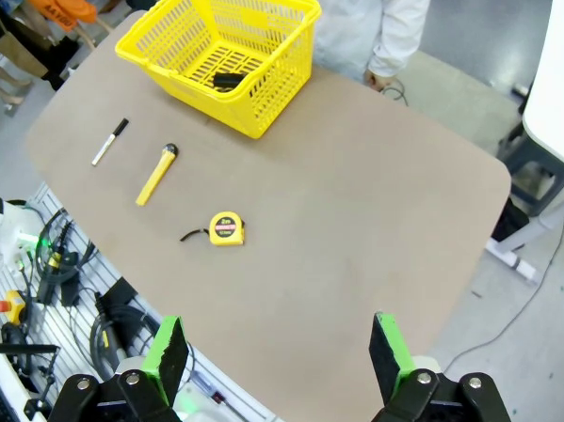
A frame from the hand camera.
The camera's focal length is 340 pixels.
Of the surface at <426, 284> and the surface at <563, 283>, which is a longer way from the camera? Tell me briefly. The surface at <563, 283> is further.
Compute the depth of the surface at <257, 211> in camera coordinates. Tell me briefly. Maybe 609 millimeters.
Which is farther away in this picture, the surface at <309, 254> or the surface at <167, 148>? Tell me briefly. The surface at <167, 148> is farther.
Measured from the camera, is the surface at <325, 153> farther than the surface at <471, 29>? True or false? False
